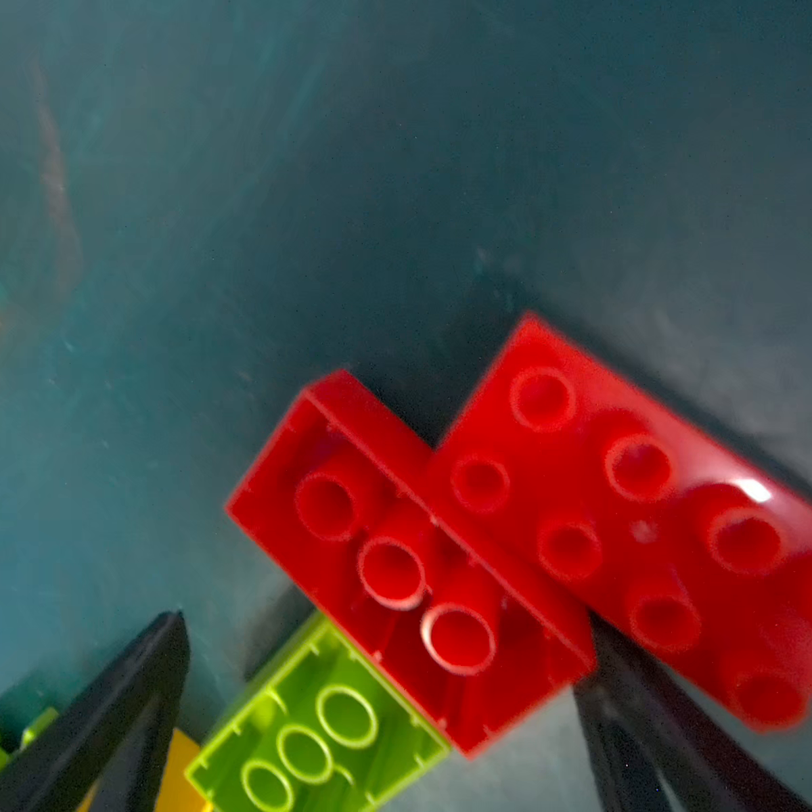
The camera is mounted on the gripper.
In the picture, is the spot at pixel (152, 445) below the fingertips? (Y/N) N
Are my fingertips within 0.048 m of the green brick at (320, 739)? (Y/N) Y
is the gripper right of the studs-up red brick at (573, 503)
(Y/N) N
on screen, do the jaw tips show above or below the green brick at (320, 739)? above
